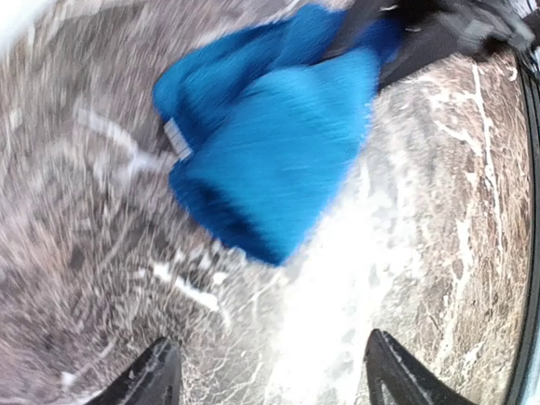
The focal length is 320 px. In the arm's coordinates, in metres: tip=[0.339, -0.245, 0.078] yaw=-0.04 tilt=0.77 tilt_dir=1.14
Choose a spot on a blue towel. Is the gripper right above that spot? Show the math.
Blue towel: pixel (273, 121)
Going straight down, the gripper lands at: (228, 322)
Error right in the picture: about 0.002 m
Error up in the picture: about 0.082 m
Picture right, in the arm's axes = (cos(yaw), sin(yaw)) = (cos(-0.04), sin(-0.04)) = (0.999, -0.040)
Picture up, in the arm's axes = (-sin(yaw), cos(yaw)) = (0.040, 0.999)
Move = error right * picture right + error up * picture up = 0.002 * (0.999, -0.040) + 0.082 * (0.040, 0.999) = (0.005, 0.082) m
Goal = tip + move = (0.339, -0.245) + (0.005, 0.082) = (0.344, -0.163) m
Length of the move = sqrt(0.005^2 + 0.082^2) = 0.082 m
Lined up (within 0.02 m)? 0.082 >= 0.02, so no
